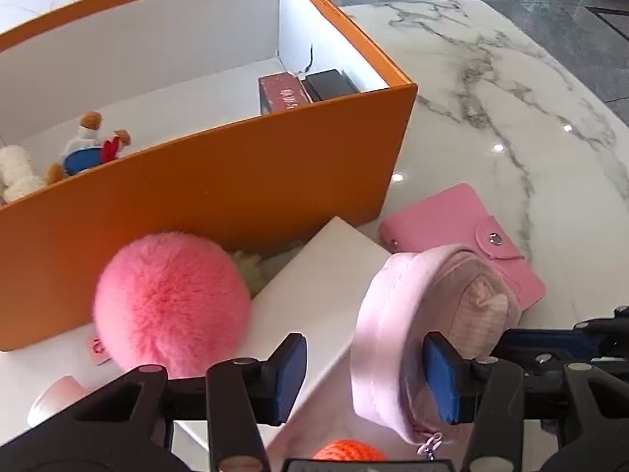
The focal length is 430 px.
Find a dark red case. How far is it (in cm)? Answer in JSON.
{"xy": [285, 94], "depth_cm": 23.4}
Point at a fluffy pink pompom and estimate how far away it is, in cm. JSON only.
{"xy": [170, 299], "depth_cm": 17.5}
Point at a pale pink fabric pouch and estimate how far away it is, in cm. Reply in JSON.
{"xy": [423, 294], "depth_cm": 14.3}
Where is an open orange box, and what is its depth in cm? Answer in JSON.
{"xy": [193, 203], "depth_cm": 19.9}
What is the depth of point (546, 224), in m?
0.331
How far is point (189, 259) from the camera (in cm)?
18.7
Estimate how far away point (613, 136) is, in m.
0.422
